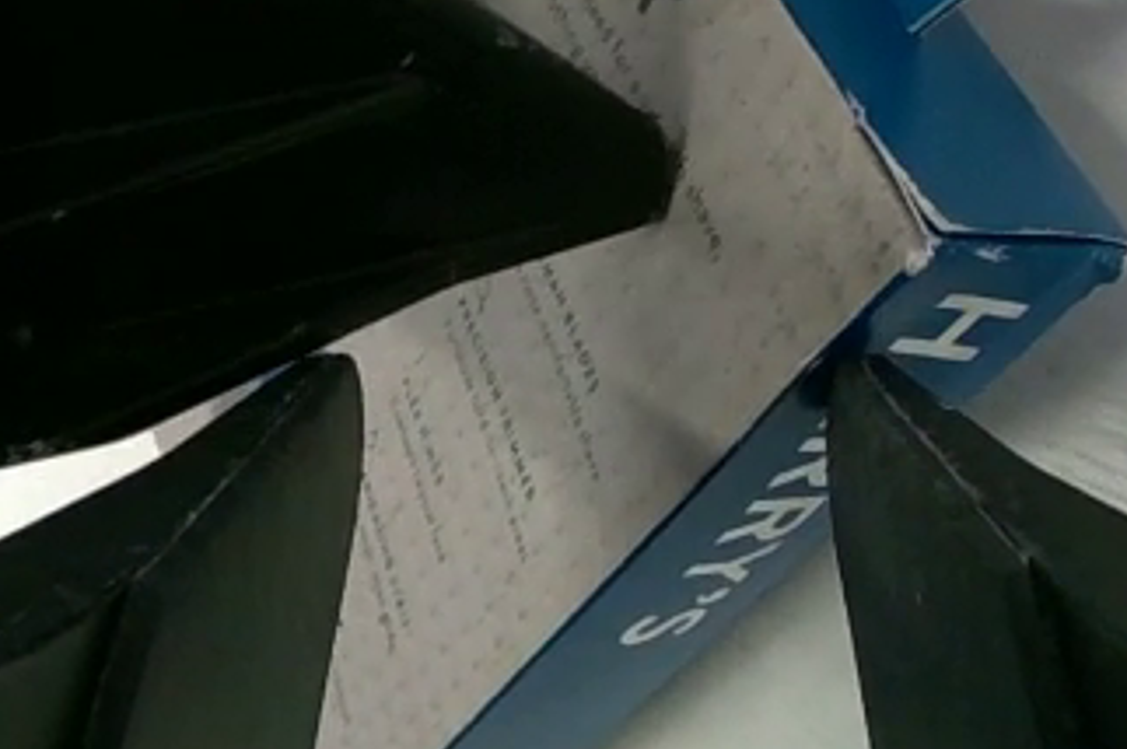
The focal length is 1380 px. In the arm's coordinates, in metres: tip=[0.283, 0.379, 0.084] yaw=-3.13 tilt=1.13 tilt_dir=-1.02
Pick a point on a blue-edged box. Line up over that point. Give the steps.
Blue-edged box: pixel (593, 421)
Spot straight below the gripper: (664, 352)
Error right in the image: about -0.013 m
Error up in the image: about -0.010 m
Image right, in the arm's axes = (cos(yaw), sin(yaw)) = (cos(-3.13), sin(-3.13)) = (-1.000, -0.012)
Image up, in the arm's axes = (-sin(yaw), cos(yaw)) = (0.012, -1.000)
Move = error right * image right + error up * image up = -0.013 * (-1.000, -0.012) + (-0.010) * (0.012, -1.000) = (0.013, 0.010) m
Target = tip + move = (0.283, 0.379) + (0.013, 0.010) = (0.296, 0.389) m
Distance to move = sqrt(0.013^2 + 0.010^2) = 0.016 m
Lined up before the move (within 0.02 m)? 0.016 < 0.02, so yes
